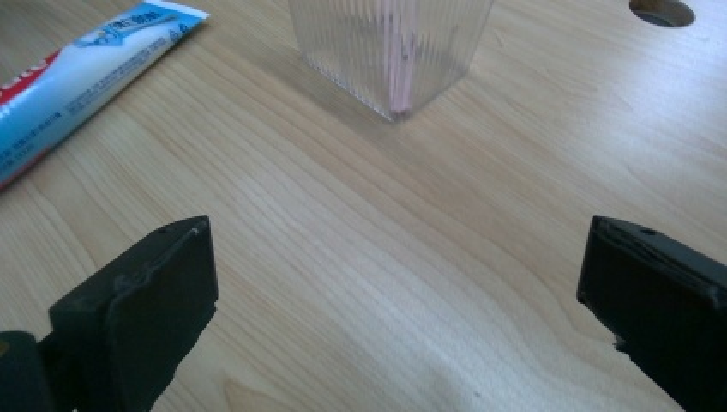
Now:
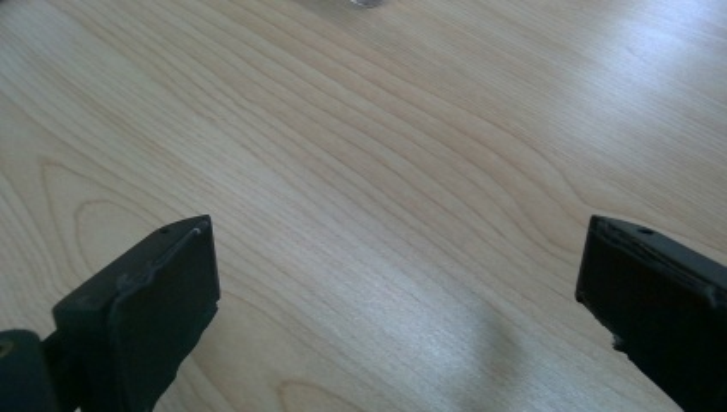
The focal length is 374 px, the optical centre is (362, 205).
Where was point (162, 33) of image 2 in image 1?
[223, 149]
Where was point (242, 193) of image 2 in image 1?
[291, 311]
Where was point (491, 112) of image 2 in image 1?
[500, 235]
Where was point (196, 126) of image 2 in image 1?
[253, 244]
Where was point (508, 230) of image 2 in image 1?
[509, 355]
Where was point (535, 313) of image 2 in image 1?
out of view
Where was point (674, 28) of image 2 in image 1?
[673, 146]
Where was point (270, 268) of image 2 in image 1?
[313, 383]
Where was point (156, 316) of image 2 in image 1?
on the gripper
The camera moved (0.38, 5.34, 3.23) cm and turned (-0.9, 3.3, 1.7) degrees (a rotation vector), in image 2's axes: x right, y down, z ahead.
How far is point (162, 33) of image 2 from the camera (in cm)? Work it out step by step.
In image 1: (223, 149)
Lens distortion: small
Without the rotation = (223, 149) rotated by (0.9, -3.3, -1.7) degrees = (196, 146)
Disparity in y = 146 − 33 = 113 px
Pixels from centre = 146 − 205 = -59 px
Depth = (focal length × move down − pixels from centre × move ahead) / disparity = (374 × 5.34 − (-59) × 3.23) / 113 = (1997.16 − (-190.57)) / 113 = 2187.73 / 113 = 19.4 cm
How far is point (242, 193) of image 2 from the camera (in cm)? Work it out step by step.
In image 1: (291, 311)
Lens distortion: small
Without the rotation = (291, 311) rotated by (0.9, -3.3, -1.7) degrees = (272, 308)
Disparity in y = 308 − 193 = 115 px
Pixels from centre = 308 − 205 = 103 px
Depth = (focal length × move down − pixels from centre × move ahead) / disparity = (374 × 5.34 − 103 × 3.23) / 115 = (1997.16 − 332.69) / 115 = 1664.47 / 115 = 14.5 cm
